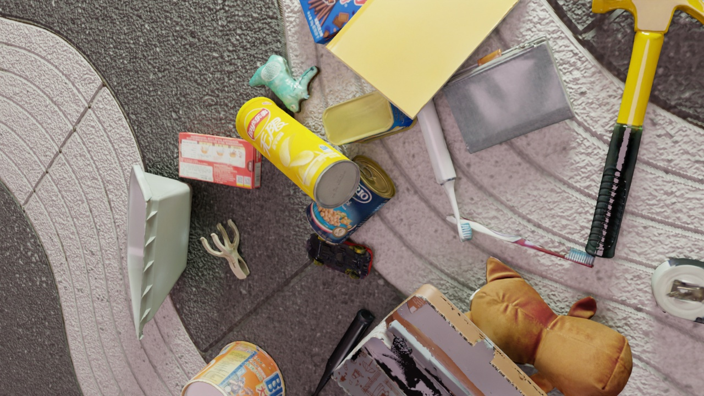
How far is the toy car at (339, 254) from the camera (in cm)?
74.9
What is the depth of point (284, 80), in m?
0.72
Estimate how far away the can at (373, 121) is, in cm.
66.2
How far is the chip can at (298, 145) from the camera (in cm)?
68.4
